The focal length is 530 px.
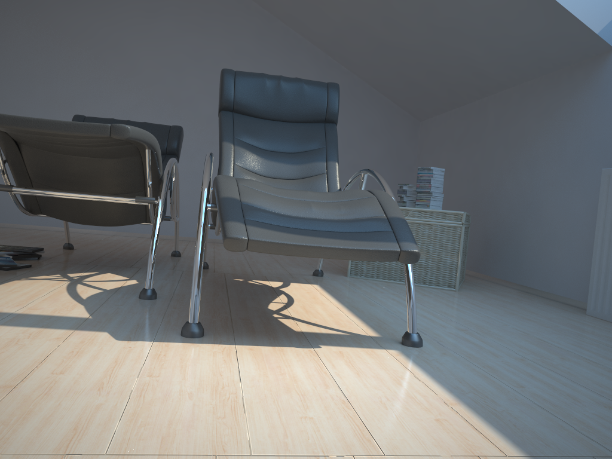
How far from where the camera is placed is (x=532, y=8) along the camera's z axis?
3.11m

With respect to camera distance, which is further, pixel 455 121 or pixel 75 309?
pixel 455 121

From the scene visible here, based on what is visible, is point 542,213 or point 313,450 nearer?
point 313,450

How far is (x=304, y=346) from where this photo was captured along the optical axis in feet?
5.63

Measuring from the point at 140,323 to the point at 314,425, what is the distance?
954mm

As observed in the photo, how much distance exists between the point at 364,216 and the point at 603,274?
1657 mm

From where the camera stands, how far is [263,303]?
2395mm

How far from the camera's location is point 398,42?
175 inches

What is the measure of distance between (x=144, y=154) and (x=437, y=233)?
1.91 metres

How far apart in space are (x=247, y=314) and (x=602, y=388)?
1.25 meters

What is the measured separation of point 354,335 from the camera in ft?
6.35

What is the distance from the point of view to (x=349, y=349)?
1736 millimetres

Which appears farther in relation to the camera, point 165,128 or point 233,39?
point 233,39

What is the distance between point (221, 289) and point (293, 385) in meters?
1.41

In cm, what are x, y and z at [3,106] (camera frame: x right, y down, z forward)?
(-292, -119, 513)

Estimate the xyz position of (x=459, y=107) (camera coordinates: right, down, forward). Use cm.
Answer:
(143, -113, 491)

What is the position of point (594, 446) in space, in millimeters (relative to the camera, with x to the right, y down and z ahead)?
(612, 459, 1122)

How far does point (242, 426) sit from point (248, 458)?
0.13 meters

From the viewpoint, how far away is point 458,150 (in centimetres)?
487

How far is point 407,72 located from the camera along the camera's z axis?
4.88 meters

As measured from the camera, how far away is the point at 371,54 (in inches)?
197

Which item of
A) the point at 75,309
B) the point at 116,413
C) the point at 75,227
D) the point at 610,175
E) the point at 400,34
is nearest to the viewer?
the point at 116,413

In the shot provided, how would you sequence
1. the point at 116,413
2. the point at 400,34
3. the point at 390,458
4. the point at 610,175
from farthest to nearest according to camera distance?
the point at 400,34 > the point at 610,175 > the point at 116,413 > the point at 390,458
